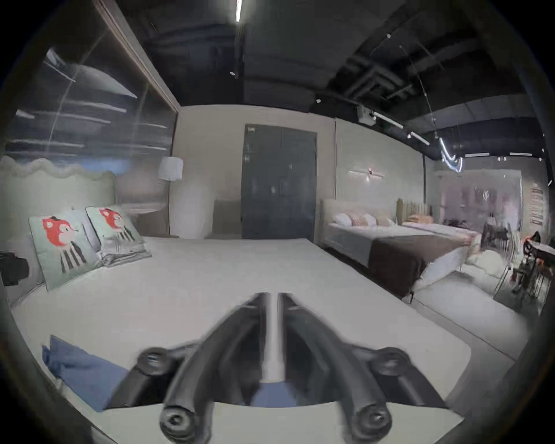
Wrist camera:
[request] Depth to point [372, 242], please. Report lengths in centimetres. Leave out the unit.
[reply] 173.3
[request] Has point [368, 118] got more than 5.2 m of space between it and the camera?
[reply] no
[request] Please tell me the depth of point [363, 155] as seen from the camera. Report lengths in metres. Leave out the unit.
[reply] 3.231
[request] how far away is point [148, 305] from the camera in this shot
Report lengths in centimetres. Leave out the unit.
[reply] 38.7
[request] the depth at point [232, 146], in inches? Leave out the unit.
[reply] 107.3
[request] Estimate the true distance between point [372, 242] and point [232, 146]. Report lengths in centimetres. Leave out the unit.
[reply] 272.1
